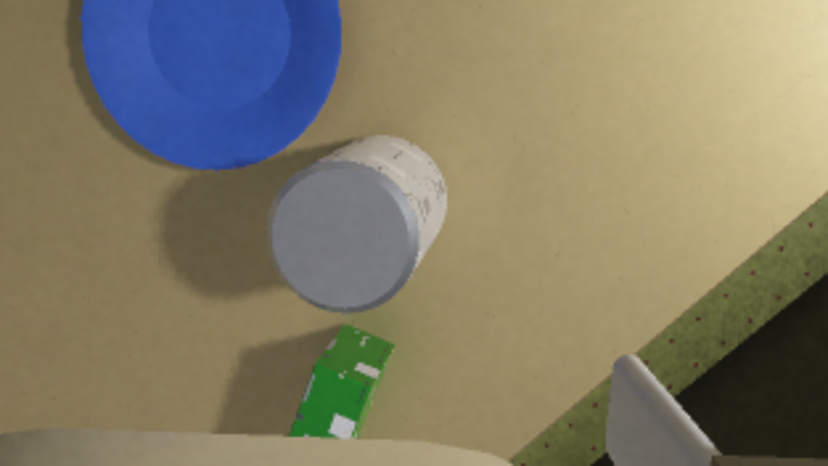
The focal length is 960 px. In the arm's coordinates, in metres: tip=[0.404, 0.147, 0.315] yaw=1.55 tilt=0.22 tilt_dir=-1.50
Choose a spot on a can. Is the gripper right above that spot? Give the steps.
Can: pixel (355, 223)
Going straight down, the gripper lands at: (486, 134)
Gap right in the image: about -0.049 m
Gap up in the image: about -0.032 m
Image right, in the arm's axes = (cos(yaw), sin(yaw)) = (cos(1.55), sin(1.55)) = (0.021, 1.000)
Image up, in the arm's axes = (-sin(yaw), cos(yaw)) = (-1.000, 0.021)
Move = gap right * image right + gap up * image up = -0.049 * (0.021, 1.000) + (-0.032) * (-1.000, 0.021) = (0.031, -0.050) m
Goal = tip + move = (0.404, 0.147) + (0.031, -0.050) = (0.435, 0.097) m
Length of the move = sqrt(0.031^2 + (-0.050)^2) = 0.059 m
Lined up (within 0.02 m)? 0.059 >= 0.02, so no
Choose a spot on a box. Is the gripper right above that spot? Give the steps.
Box: pixel (342, 385)
Going straight down, the gripper lands at: (486, 134)
Gap right in the image: about -0.061 m
Gap up in the image: about -0.128 m
Image right, in the arm's axes = (cos(yaw), sin(yaw)) = (cos(1.55), sin(1.55)) = (0.021, 1.000)
Image up, in the arm's axes = (-sin(yaw), cos(yaw)) = (-1.000, 0.021)
Move = gap right * image right + gap up * image up = -0.061 * (0.021, 1.000) + (-0.128) * (-1.000, 0.021) = (0.127, -0.064) m
Goal = tip + move = (0.404, 0.147) + (0.127, -0.064) = (0.531, 0.083) m
Length of the move = sqrt(0.127^2 + (-0.064)^2) = 0.142 m
Lined up (within 0.02 m)? 0.142 >= 0.02, so no
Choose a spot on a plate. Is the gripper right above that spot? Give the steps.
Plate: pixel (210, 30)
Going straight down, the gripper lands at: (486, 134)
Gap right in the image: about -0.161 m
Gap up in the image: about 0.051 m
Image right, in the arm's axes = (cos(yaw), sin(yaw)) = (cos(1.55), sin(1.55)) = (0.021, 1.000)
Image up, in the arm's axes = (-sin(yaw), cos(yaw)) = (-1.000, 0.021)
Move = gap right * image right + gap up * image up = -0.161 * (0.021, 1.000) + 0.051 * (-1.000, 0.021) = (-0.054, -0.160) m
Goal = tip + move = (0.404, 0.147) + (-0.054, -0.160) = (0.350, -0.013) m
Length of the move = sqrt((-0.054)^2 + (-0.160)^2) = 0.169 m
Lined up (within 0.02 m)? 0.169 >= 0.02, so no
